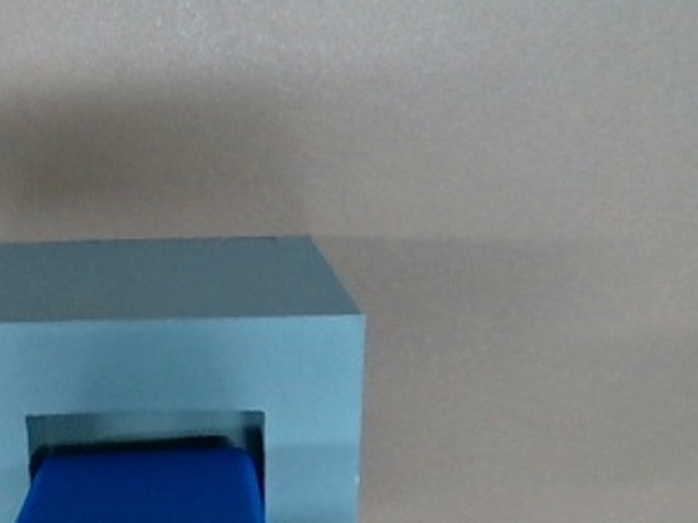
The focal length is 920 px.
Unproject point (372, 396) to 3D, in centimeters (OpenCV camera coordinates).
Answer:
(0.7, 4.1, 27.7)

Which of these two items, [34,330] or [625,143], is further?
[625,143]

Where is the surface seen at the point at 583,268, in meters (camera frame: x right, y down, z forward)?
(0.067, 0.003, 0.280)

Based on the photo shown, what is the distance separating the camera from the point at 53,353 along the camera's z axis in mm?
178

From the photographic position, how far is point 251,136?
0.834 ft

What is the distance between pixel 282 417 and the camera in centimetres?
19.0

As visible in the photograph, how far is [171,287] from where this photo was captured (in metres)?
0.204

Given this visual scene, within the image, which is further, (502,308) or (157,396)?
(502,308)

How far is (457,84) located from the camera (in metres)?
0.262

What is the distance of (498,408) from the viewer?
11.23 inches

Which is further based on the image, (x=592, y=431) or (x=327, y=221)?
(x=592, y=431)

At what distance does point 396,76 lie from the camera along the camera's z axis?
258mm

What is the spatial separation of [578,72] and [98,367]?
16.0 cm

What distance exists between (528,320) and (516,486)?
0.054m

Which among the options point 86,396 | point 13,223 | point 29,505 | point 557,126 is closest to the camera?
point 29,505

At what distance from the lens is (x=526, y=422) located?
28.8 cm

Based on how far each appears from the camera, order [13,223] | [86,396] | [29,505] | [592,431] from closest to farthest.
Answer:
[29,505], [86,396], [13,223], [592,431]

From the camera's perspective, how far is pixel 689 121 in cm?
27.7

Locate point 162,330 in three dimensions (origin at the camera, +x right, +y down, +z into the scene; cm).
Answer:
(-3.8, 1.4, 18.0)

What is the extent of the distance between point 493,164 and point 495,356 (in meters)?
0.057

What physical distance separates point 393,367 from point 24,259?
0.113m

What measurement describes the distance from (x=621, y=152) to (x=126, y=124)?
0.139 meters
